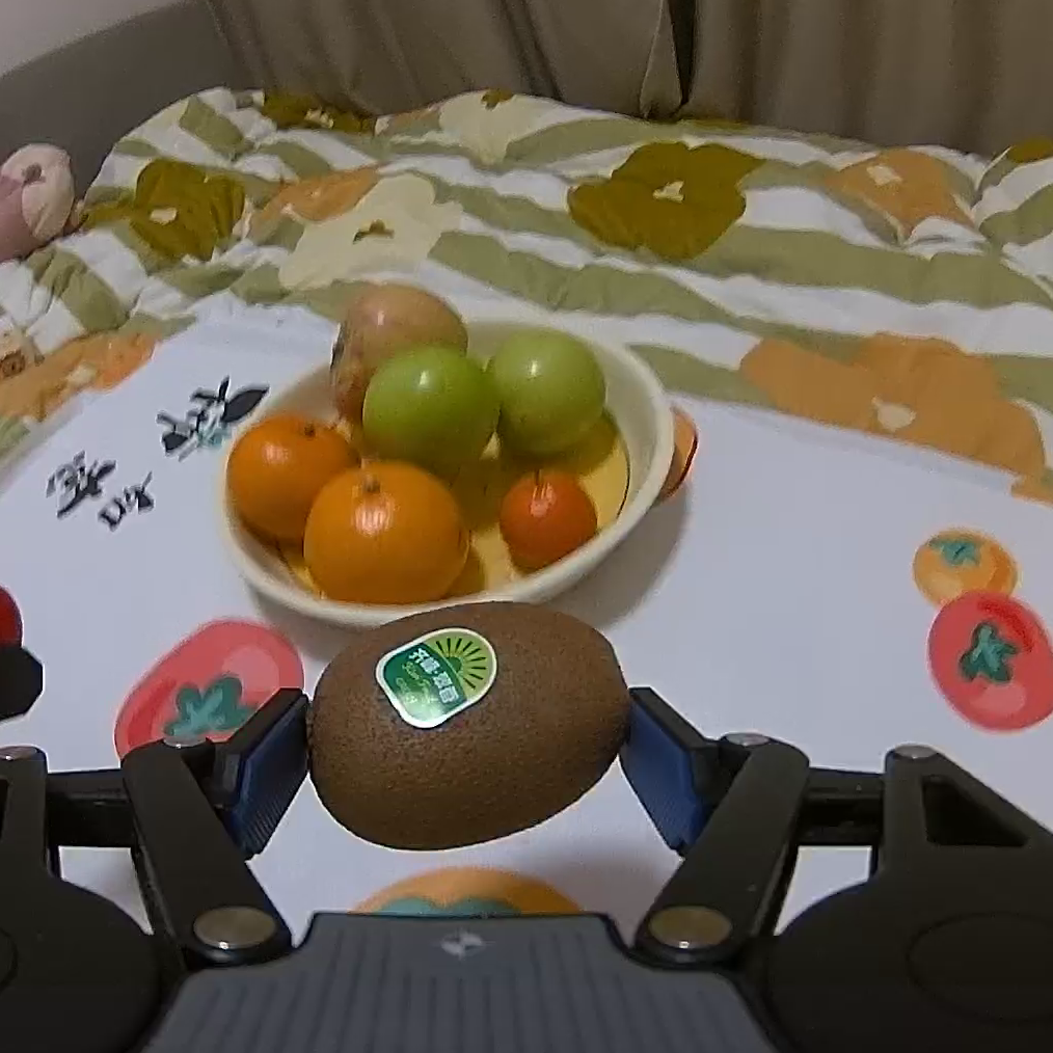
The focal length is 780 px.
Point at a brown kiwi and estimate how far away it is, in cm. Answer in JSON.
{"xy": [518, 754], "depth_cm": 11.9}
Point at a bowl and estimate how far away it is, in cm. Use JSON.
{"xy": [640, 407], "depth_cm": 33.5}
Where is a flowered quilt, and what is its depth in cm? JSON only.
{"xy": [1015, 314], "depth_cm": 59.4}
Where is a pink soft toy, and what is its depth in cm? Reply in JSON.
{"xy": [17, 211], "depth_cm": 101.1}
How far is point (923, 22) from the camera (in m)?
0.859
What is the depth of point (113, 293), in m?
1.040
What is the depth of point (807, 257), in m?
0.724
